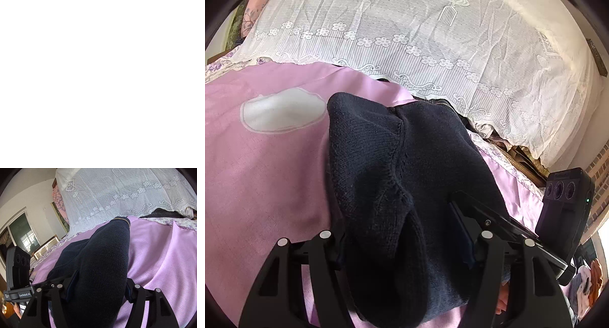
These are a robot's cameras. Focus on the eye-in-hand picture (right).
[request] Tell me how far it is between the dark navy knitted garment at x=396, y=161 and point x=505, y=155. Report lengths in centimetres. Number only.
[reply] 65.8
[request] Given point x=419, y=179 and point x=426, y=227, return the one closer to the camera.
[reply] point x=426, y=227
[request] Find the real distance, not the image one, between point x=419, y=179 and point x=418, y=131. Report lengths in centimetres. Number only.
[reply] 5.2
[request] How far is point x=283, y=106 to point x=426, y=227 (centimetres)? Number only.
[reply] 24.5
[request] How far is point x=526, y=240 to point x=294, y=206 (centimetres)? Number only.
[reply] 17.0
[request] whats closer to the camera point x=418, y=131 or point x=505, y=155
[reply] point x=418, y=131
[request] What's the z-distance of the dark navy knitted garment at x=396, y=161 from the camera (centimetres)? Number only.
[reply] 11.8
